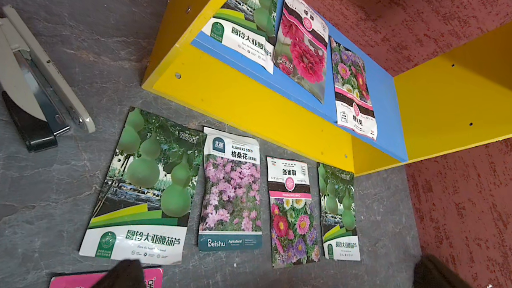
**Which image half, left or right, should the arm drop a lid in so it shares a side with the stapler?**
Left

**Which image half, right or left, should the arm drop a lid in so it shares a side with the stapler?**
Left

